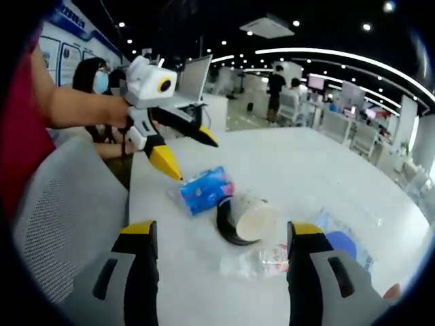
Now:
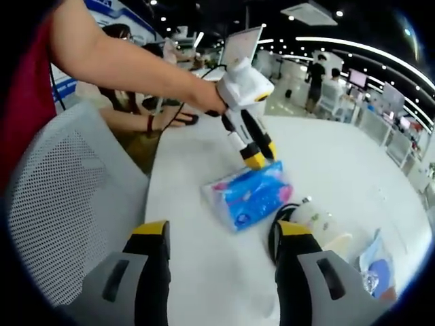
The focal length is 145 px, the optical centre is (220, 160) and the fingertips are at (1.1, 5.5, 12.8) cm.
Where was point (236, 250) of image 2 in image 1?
[193, 230]
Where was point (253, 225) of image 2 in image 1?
[204, 212]
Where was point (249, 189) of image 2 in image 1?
[199, 186]
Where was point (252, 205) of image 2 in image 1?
[202, 198]
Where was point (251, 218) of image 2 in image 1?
[202, 207]
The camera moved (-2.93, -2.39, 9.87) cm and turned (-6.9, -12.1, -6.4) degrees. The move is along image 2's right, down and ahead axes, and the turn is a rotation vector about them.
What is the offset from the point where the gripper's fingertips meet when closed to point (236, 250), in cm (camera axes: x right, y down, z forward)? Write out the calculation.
In image 1: (193, 230)
Lens distortion: too large to triangulate
Estimated depth: about 16.3 cm
Right of the camera: about 2.1 cm
Down from the camera: about 12.0 cm
From the fingertips = (right, down, depth) - fingertips = (2.1, 12.0, 16.3) - (1.1, 5.5, 12.8) = (1.0, 6.5, 3.5) cm
Between the fingers? no
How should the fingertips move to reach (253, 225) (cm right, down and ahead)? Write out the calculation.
In image 1: (204, 212)
Lens distortion: small
Corrected for the turn = (204, 212) rotated by (6.9, 12.1, 6.4) degrees = (230, 192)
Disparity in y = 192 - 225 = -33 px
Pixels from centre = 192 - 160 = 32 px
Depth = (focal length * move down - pixels from centre * move ahead) / disparity = (145 * (-2.39) - 32 * 9.87) / (-33) = (-346.55 - 315.84) / (-33) = -662.39 / (-33) = 20.1 cm
Right of the camera: about 5.0 cm
Down from the camera: about 9.9 cm
From the fingertips = (right, down, depth) - fingertips = (5.0, 9.9, 20.1) - (1.1, 5.5, 12.8) = (3.9, 4.4, 7.3) cm
Between the fingers? no
